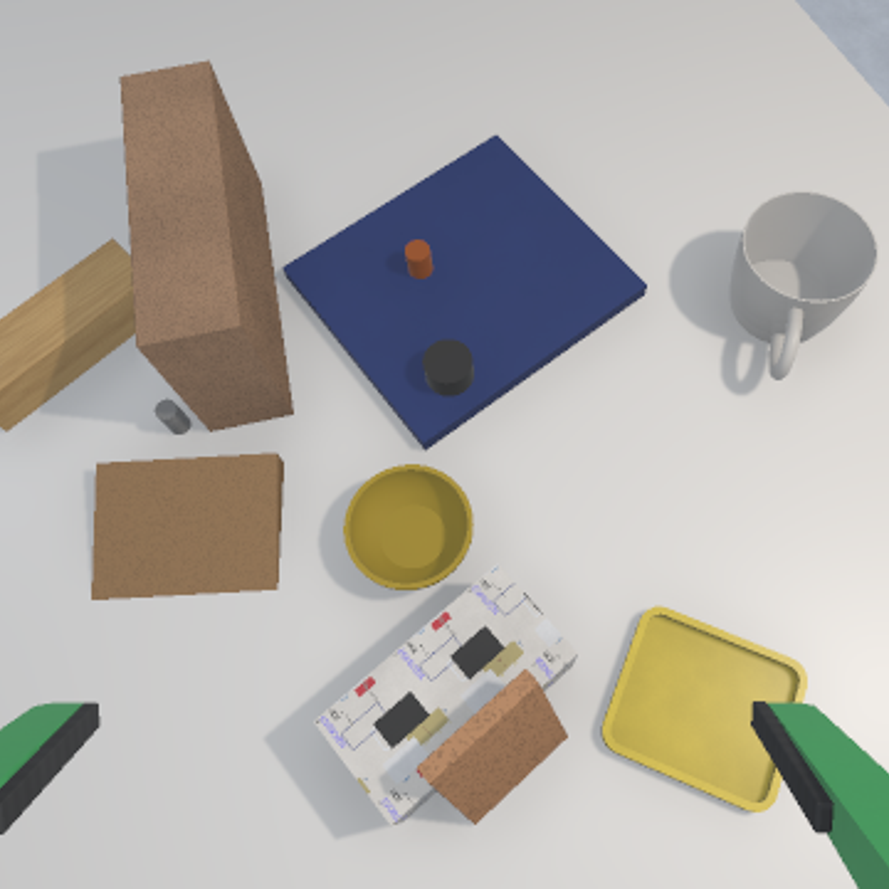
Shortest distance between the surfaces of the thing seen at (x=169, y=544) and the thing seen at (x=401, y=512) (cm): 5.2 centimetres
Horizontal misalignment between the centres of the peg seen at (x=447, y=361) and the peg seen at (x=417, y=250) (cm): 9.3 centimetres
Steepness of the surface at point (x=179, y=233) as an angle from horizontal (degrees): 0°
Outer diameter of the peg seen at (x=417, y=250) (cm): 1.9 centimetres
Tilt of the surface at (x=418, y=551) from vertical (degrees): 89°
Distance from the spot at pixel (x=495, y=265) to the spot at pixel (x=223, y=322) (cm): 22.3 centimetres
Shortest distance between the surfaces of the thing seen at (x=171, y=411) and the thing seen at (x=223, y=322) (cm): 1.3 centimetres
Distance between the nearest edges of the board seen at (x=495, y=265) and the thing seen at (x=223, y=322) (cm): 0.9 centimetres
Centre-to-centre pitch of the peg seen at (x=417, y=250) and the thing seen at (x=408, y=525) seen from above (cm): 20.6 centimetres
